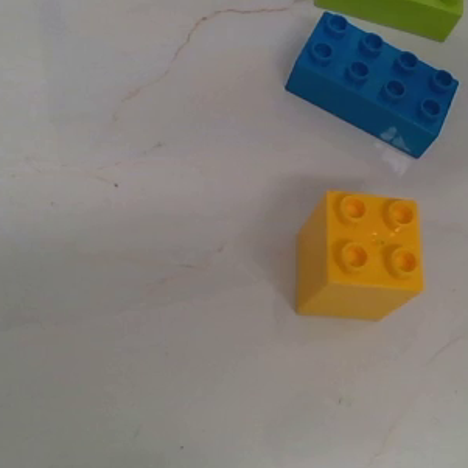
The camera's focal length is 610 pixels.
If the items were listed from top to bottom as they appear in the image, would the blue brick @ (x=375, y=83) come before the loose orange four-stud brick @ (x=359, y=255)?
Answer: yes
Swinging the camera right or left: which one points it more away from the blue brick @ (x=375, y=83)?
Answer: left
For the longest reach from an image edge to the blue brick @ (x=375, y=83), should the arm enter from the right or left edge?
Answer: left
